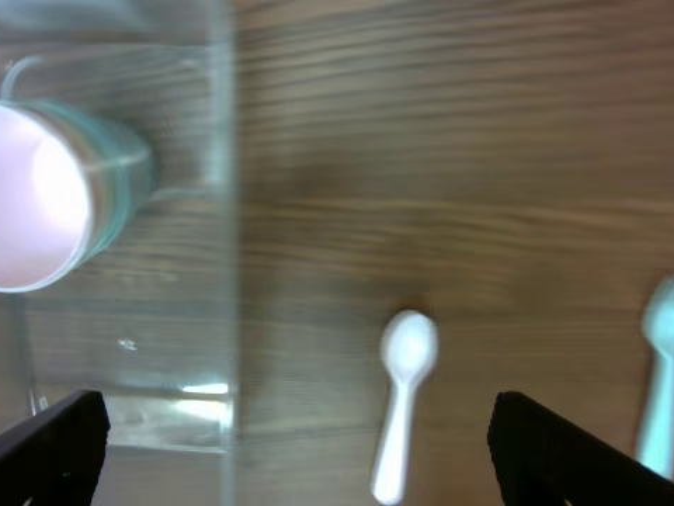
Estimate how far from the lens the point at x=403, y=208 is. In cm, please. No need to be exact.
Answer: 30 centimetres.
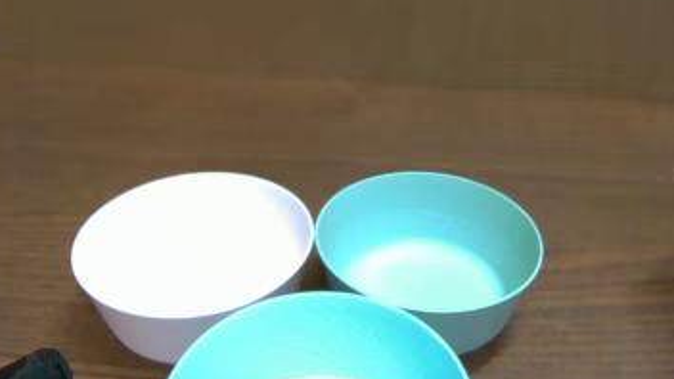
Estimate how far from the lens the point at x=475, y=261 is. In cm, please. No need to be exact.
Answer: 37 centimetres.
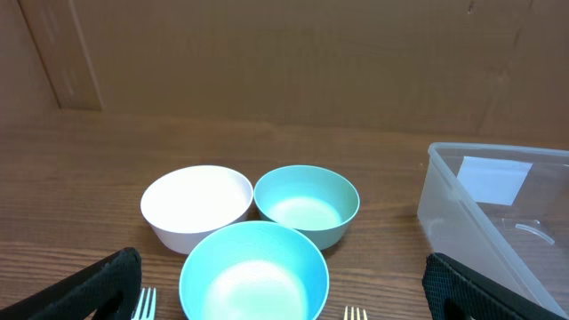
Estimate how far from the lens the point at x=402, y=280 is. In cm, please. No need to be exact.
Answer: 29 centimetres.
